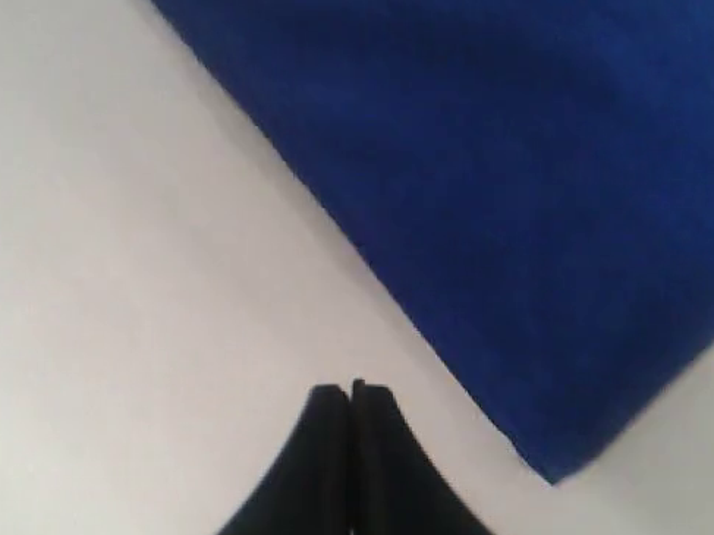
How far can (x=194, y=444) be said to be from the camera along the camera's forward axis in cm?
22.3

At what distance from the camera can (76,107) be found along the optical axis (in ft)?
0.678

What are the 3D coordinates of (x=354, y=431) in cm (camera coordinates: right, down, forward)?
(0.0, 2.2, 9.8)

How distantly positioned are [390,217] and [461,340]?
0.047 metres

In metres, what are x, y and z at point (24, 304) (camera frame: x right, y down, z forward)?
(-0.096, 0.011, 0.208)

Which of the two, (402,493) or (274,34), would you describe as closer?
(402,493)

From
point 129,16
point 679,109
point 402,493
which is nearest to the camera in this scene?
point 402,493

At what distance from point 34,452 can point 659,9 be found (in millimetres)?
239

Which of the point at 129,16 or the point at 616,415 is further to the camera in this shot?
the point at 616,415

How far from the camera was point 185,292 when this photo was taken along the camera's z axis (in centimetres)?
21.8

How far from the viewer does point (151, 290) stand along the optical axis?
0.708ft

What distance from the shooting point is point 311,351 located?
0.747ft

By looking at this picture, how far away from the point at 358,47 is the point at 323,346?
0.093 m

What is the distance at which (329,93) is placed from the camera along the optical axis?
0.219 m

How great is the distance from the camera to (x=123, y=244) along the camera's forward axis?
0.213m

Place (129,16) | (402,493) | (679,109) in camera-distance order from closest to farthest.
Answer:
(402,493), (129,16), (679,109)

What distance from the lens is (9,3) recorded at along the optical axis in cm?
20.0

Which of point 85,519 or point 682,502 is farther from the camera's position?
point 682,502

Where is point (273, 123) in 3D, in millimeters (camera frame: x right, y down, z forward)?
(-25, -44, 218)

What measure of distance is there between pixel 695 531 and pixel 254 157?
20.1 cm

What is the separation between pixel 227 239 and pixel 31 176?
0.192 feet

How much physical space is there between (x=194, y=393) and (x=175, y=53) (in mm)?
103

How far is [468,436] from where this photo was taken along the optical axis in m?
0.241
